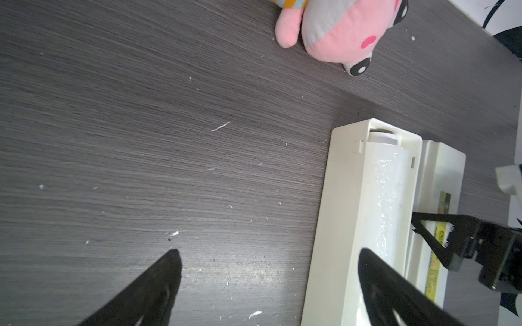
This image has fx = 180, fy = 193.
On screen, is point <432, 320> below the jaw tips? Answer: Yes.
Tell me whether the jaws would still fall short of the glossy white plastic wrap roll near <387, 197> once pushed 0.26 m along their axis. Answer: No.
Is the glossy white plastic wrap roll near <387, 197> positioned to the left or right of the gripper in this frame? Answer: Right!
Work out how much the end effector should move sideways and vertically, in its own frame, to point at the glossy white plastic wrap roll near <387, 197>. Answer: Right: 0.143 m, down: 0.047 m.
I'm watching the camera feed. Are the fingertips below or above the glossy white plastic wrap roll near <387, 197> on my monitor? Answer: Below.
